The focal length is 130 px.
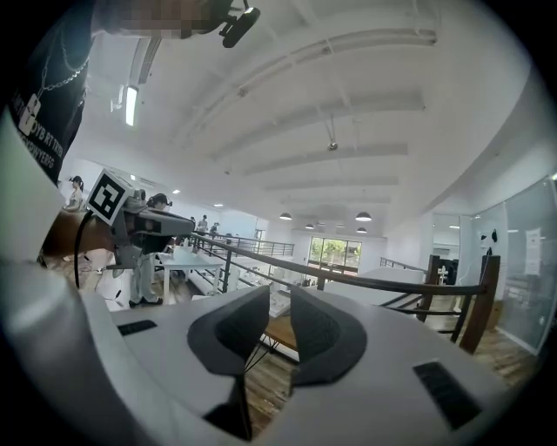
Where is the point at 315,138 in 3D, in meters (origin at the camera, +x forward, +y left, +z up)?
(3.031, -0.923, 2.158)

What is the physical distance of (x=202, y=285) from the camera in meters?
2.220

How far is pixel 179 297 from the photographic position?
1.772 meters

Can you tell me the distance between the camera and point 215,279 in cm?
178.9

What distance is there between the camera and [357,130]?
2.386 meters

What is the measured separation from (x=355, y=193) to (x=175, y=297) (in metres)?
6.674

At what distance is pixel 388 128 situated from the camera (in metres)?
2.007

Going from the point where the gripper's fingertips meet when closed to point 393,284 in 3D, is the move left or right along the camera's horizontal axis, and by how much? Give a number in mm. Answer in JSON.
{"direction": "right", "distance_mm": 920}

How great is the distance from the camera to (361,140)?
8.734 ft

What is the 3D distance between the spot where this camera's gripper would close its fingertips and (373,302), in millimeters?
2811

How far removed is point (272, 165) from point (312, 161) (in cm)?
149.6

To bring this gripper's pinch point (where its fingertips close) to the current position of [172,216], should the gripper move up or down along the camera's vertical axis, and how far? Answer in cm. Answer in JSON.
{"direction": "up", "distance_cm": 6.4}

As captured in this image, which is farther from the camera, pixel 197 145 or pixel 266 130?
pixel 197 145

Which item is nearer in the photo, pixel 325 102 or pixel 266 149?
pixel 325 102

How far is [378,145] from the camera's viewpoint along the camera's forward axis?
2.627m

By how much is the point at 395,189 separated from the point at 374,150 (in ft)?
7.611

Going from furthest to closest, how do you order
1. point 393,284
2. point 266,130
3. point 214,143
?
1. point 214,143
2. point 266,130
3. point 393,284

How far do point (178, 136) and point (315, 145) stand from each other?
3.981 meters

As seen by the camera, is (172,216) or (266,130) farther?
(266,130)

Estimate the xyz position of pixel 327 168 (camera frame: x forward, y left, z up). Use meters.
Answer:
(4.206, -1.643, 1.838)

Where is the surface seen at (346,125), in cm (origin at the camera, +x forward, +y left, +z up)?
(235.7, -148.6, 213.6)

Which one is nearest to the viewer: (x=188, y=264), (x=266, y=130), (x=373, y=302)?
(x=188, y=264)

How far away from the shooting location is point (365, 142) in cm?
268.0

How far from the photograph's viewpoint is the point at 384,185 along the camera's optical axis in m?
3.957

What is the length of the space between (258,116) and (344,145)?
7.528ft

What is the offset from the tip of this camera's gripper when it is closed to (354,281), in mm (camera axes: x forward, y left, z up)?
(877, -647, -462)

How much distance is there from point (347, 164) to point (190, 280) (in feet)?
17.382
